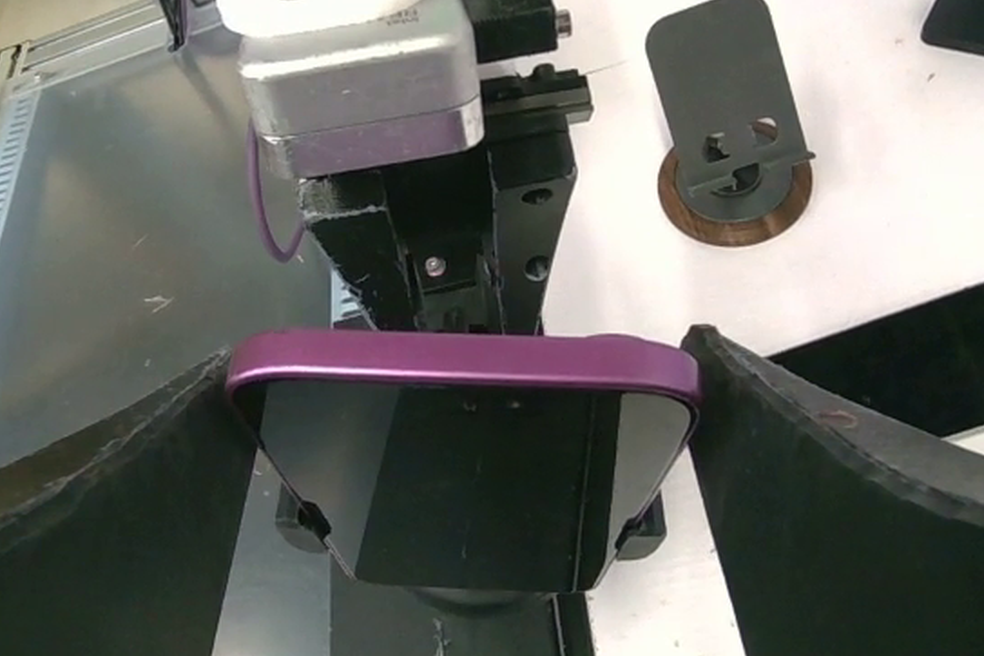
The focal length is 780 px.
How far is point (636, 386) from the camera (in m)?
0.115
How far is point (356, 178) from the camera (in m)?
0.194
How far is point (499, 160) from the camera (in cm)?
19.7
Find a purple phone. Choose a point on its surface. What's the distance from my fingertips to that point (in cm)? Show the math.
Where the fingertips would meet: pixel (470, 346), depth ≈ 14.9 cm
Purple phone: pixel (473, 508), depth ≈ 14.7 cm
Forward = object depth - fingertip depth = 14.7 - 14.9 = -0.2 cm
Right of the fingertips ≈ 0.1 cm
Down from the fingertips ≈ 3.0 cm
Total distance = √(forward² + right² + down²) = √((-0.2)² + 0.1² + 3.0²) = 3.0 cm
